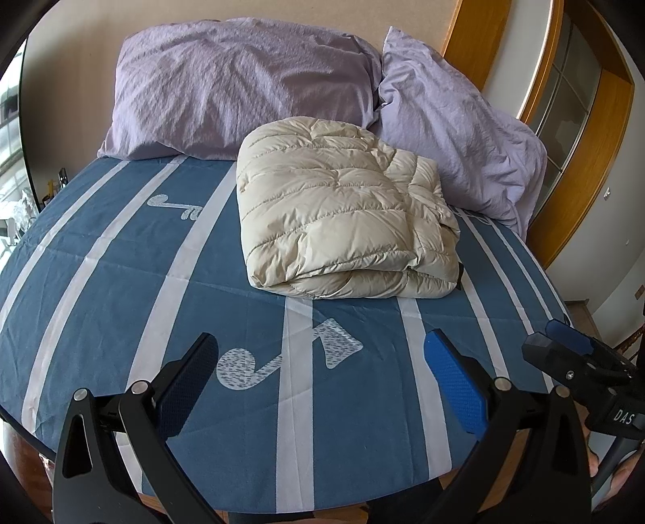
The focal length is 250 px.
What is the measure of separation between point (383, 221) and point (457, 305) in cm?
17.2

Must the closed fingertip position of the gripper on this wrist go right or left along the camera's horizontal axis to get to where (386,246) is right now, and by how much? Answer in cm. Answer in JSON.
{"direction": "right", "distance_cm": 6.0}

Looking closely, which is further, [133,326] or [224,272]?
[224,272]

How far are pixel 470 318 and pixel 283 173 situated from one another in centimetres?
29.8

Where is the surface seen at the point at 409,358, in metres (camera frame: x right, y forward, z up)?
(0.087, 0.218, -0.094)

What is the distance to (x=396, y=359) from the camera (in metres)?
0.214

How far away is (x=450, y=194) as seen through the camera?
51.7 cm

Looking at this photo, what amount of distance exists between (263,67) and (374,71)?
25.0 cm

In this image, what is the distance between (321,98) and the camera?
15.74 inches

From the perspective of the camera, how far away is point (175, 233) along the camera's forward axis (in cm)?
25.8

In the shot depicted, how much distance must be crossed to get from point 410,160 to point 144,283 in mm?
400

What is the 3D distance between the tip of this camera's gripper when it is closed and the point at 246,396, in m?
0.092

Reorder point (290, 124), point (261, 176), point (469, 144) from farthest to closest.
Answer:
point (469, 144) → point (290, 124) → point (261, 176)

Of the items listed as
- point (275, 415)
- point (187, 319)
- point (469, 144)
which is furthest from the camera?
point (469, 144)

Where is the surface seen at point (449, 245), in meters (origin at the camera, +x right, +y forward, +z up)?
(0.155, 0.268, 0.020)

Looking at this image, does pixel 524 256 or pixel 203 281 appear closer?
pixel 203 281

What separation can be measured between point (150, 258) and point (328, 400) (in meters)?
0.228

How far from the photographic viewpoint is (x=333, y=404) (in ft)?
0.564

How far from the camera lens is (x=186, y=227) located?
0.270 meters

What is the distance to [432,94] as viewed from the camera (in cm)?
41.2

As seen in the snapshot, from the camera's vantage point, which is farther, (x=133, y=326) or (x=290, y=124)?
(x=290, y=124)

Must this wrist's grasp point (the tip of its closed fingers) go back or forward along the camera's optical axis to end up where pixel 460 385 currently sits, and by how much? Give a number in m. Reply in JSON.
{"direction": "back", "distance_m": 0.074}

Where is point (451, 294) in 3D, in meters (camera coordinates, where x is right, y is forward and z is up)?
(0.182, 0.307, -0.045)

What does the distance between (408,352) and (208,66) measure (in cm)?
54.5

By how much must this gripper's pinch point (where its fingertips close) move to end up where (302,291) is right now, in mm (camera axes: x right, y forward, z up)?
(-16, 93, 8)

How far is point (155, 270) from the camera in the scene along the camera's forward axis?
0.215 metres

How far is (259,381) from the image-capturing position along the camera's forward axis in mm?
173
